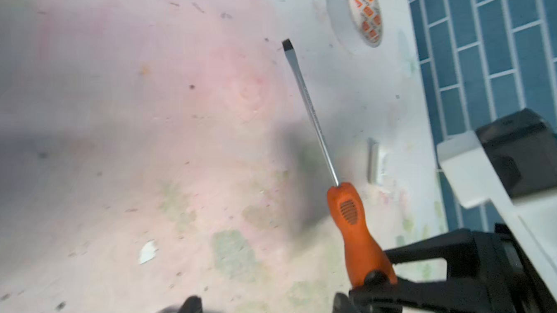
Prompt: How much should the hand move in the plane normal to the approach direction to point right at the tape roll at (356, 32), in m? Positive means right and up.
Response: 0.114, 0.052

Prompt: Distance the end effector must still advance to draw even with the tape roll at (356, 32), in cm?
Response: 28.9

